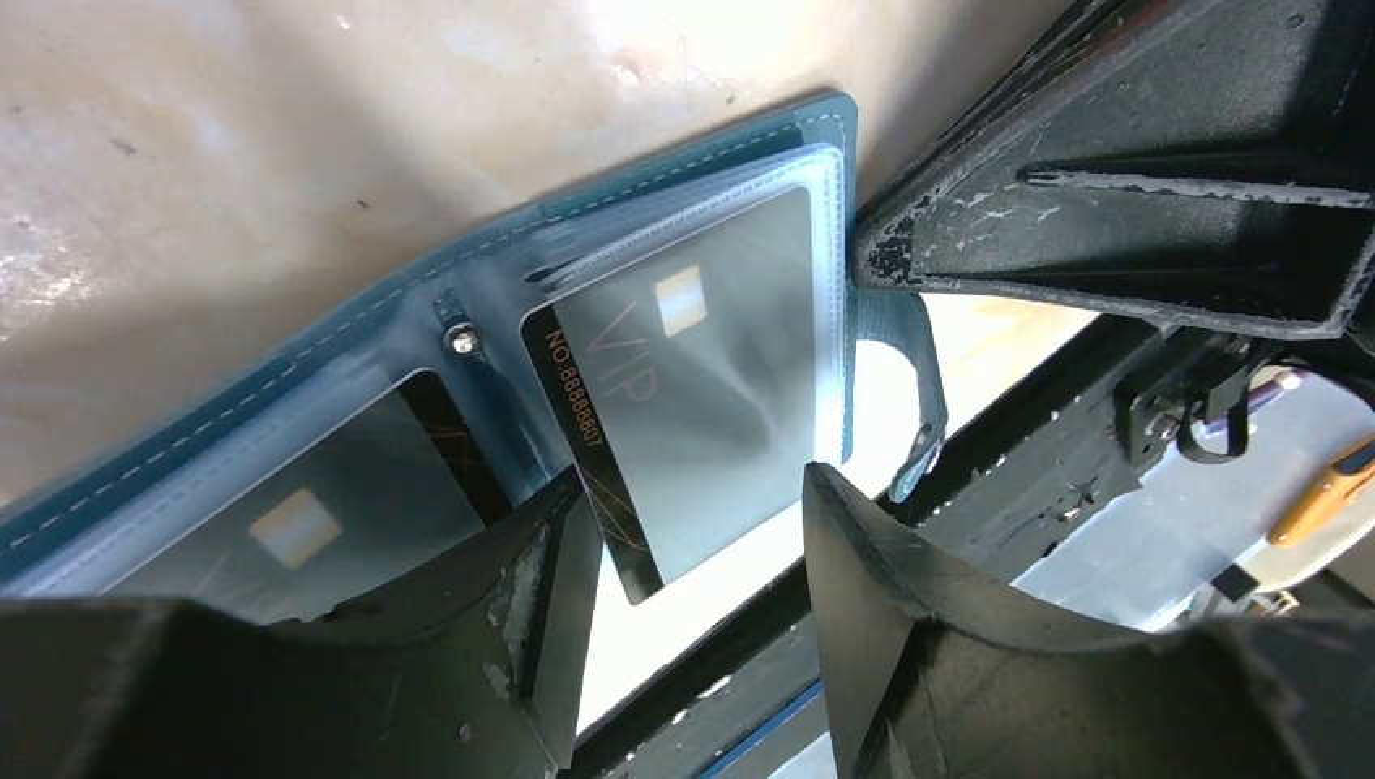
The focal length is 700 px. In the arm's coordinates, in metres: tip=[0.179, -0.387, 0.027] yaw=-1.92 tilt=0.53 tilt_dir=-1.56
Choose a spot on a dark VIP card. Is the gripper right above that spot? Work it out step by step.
Dark VIP card: pixel (670, 348)
Spot straight below the gripper: (683, 459)
Error right in the image ≈ -0.003 m
Error up in the image ≈ 0.031 m
Image right, in the arm's axes = (cos(yaw), sin(yaw)) = (cos(-1.92), sin(-1.92)) = (-0.342, -0.940)
Image up, in the arm's axes = (-sin(yaw), cos(yaw)) = (0.940, -0.342)
Move = error right * image right + error up * image up = -0.003 * (-0.342, -0.940) + 0.031 * (0.940, -0.342) = (0.030, -0.008) m
Target = tip + move = (0.179, -0.387) + (0.030, -0.008) = (0.209, -0.395) m
Distance to move = sqrt(0.030^2 + (-0.008)^2) = 0.031 m
Lined up (within 0.02 m)? 0.031 >= 0.02, so no
